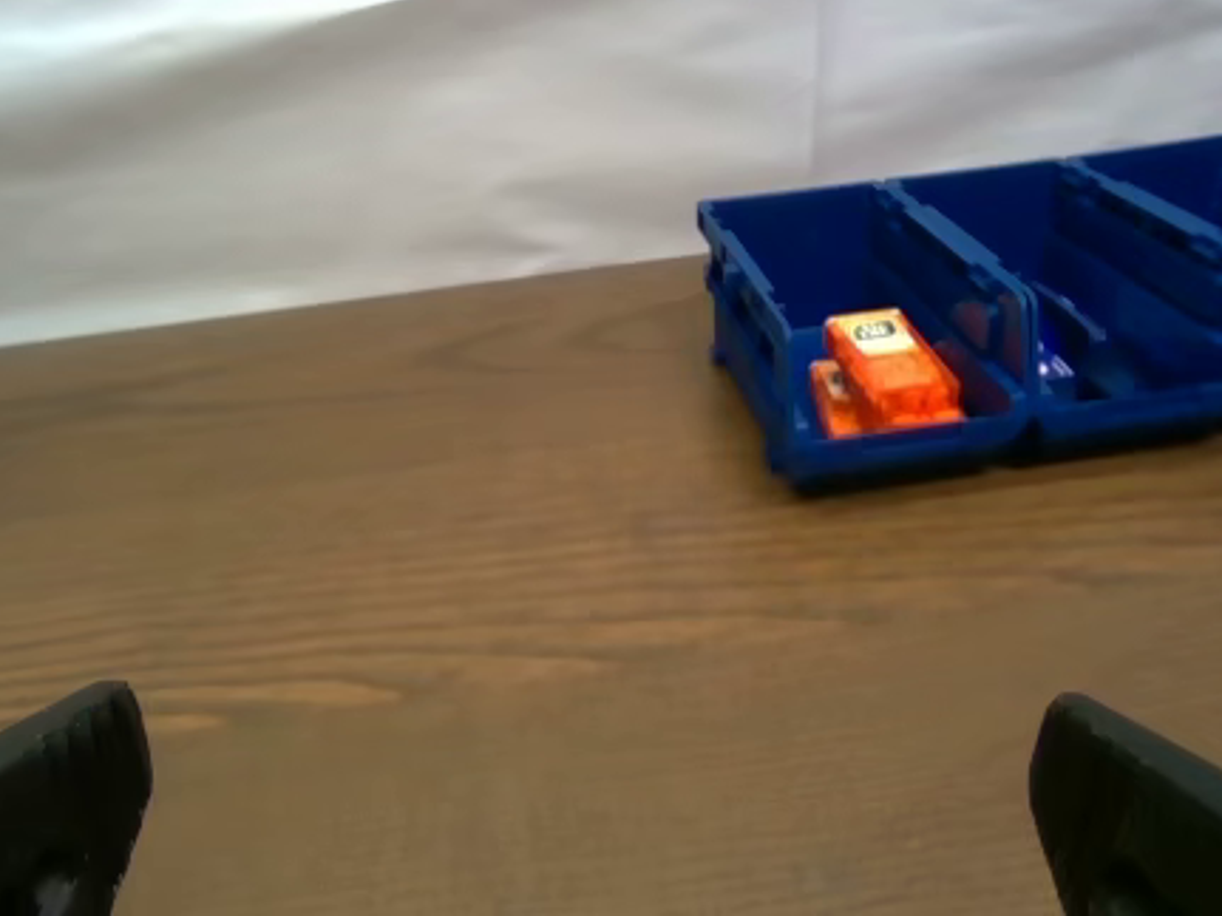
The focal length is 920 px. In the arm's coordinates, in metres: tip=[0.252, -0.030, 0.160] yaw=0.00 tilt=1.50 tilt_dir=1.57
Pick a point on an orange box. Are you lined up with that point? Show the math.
Orange box: pixel (903, 381)
Where the gripper would land if it went straight down: below the picture
Gap right in the picture ≈ 0.112 m
Gap up in the picture ≈ 0.278 m
Picture right, in the arm's axes = (cos(yaw), sin(yaw)) = (cos(0.00), sin(0.00)) = (1.000, 0.000)
Picture up, in the arm's axes = (-sin(yaw), cos(yaw)) = (0.000, 1.000)
Move = gap right · picture right + gap up · picture up = 0.112 · (1.000, 0.000) + 0.278 · (0.000, 1.000) = (0.112, 0.278) m
Target = tip + move = (0.252, -0.030) + (0.112, 0.278) = (0.364, 0.248) m
Length of the move = √(0.112² + 0.278²) = 0.300 m
Lined up (within 0.02 m)? 0.300 ≥ 0.02, so no
